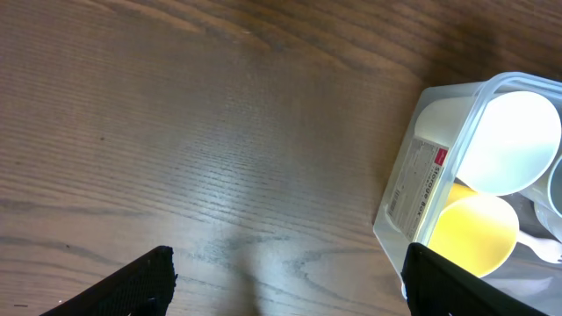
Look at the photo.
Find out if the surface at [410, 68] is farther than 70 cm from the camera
no
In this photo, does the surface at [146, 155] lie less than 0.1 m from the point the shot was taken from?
no
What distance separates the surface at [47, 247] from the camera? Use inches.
11.4
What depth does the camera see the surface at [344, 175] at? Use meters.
0.294
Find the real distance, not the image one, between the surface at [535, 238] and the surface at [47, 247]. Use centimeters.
53.1
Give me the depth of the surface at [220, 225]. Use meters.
0.297
